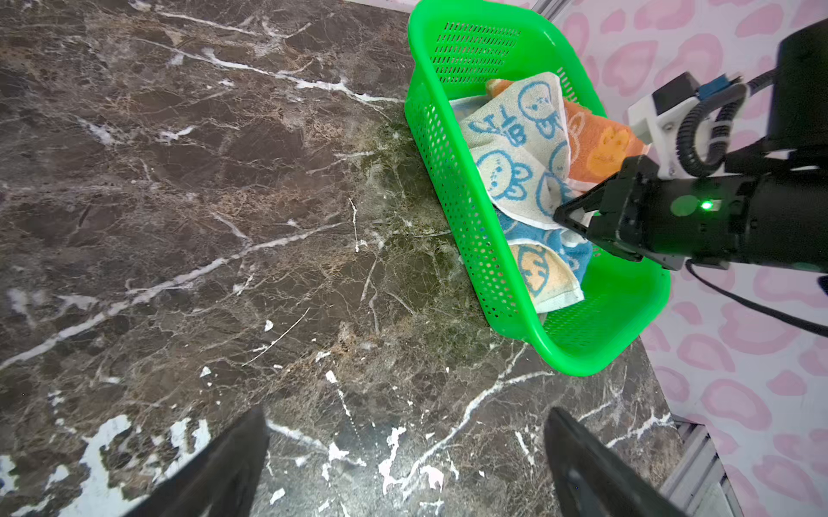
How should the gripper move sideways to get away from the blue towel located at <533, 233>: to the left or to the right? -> Left
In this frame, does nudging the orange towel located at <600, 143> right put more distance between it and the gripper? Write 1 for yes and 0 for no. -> 1
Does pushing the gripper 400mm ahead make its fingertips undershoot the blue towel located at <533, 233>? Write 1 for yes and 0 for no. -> 0
